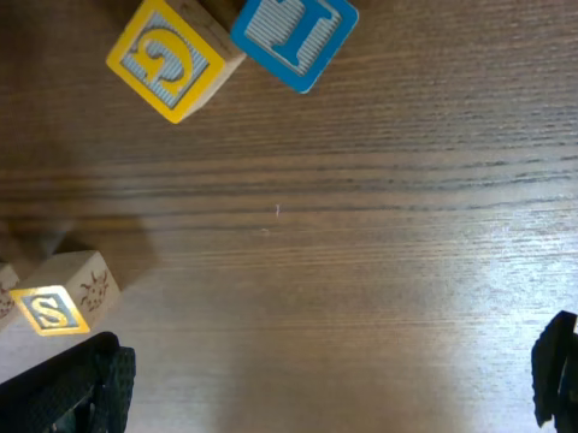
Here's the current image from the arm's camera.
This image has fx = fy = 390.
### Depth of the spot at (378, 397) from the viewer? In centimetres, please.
24.4

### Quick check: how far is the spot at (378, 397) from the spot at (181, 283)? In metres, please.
0.142

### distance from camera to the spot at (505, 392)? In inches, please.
9.0

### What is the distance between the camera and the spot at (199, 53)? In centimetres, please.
13.0

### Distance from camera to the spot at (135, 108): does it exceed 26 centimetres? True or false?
false

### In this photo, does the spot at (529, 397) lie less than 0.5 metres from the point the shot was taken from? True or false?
true

